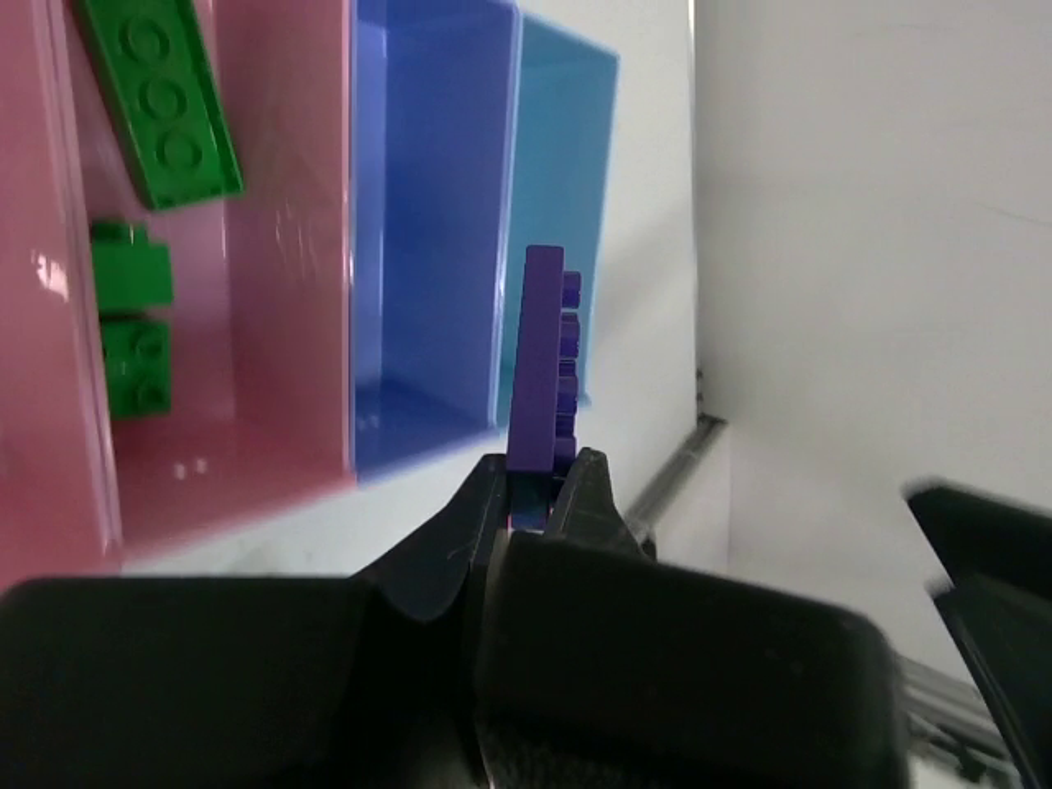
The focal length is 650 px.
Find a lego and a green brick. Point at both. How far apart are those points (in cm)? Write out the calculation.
Lego: at (133, 267), depth ≈ 18.4 cm
Green brick: at (155, 78), depth ≈ 19.7 cm
Difference in the image plane ≈ 6.1 cm
Depth difference = 19.7 - 18.4 = 1.3 cm
Total distance = sqrt(difference in the image plane^2 + depth difference^2) = sqrt(6.1^2 + 1.3^2) = 6.2 cm
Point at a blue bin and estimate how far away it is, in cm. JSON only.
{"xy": [433, 61], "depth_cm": 25.6}
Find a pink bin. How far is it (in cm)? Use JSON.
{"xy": [96, 489], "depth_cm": 15.6}
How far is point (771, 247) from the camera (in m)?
0.596
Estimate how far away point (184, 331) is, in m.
0.230
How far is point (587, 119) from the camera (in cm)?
29.9
